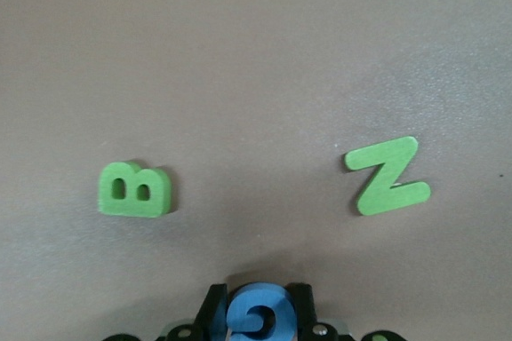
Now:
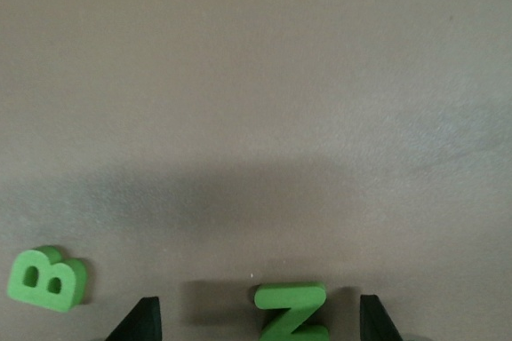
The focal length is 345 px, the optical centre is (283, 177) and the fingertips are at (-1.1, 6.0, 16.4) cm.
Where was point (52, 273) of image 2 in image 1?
[139, 181]
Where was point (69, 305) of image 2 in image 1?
[161, 210]
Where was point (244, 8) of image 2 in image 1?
out of view
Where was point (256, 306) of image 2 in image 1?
[348, 170]
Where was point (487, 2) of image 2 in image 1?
out of view
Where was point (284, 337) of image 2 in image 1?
[383, 194]
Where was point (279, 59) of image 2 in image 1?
out of view
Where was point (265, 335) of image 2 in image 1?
[364, 195]
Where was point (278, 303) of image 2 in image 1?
[371, 160]
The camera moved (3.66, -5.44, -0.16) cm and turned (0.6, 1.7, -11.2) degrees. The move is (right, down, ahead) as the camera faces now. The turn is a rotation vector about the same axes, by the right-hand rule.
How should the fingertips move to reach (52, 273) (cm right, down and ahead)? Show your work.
Match in image 1: (139, 181)
Lens distortion: small
Without the rotation = (139, 181) rotated by (-0.6, -1.7, 11.2) degrees = (129, 155)
Shift in y = 155 − 273 = -118 px
Pixels from centre = 155 − 177 = -22 px
Depth = (focal length × move down − pixels from centre × move ahead) / shift = (345 × (-5.44) − (-22) × (-0.16)) / (-118) = (-1876.8 − 3.52) / (-118) = -1880.32 / (-118) = 15.9 cm
Right of the camera = (x − centre x) × depth / focal length = (52 − 283) × 15.9 / 345 = -10.6 cm
Down from the camera = (y − centre y) × depth / focal length = (273 − 177) × 15.9 / 345 = 4.4 cm
Offset = (right, down, depth) − fingertips = (-10.6, 4.4, 15.9) − (-1.1, 6.0, 16.4) = (-9.5, -1.6, -0.5) cm
Between the fingers? no
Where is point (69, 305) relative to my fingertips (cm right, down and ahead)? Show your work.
Match in image 1: (161, 210)
Lens distortion: small
Without the rotation = (161, 210) rotated by (-0.6, -1.7, 11.2) degrees = (145, 188)
Shift in y = 188 − 305 = -117 px
Pixels from centre = 188 − 177 = 11 px
Depth = (focal length × move down − pixels from centre × move ahead) / shift = (345 × (-5.44) − 11 × (-0.16)) / (-117) = (-1876.8 − (-1.76)) / (-117) = -1875.04 / (-117) = 16.0 cm
Right of the camera ≈ -10.0 cm
Down from the camera ≈ 6.1 cm
Offset = (right, down, depth) − fingertips = (-10.0, 6.1, 16.0) − (-1.1, 6.0, 16.4) = (-8.9, 0.1, -0.4) cm
Between the fingers? no
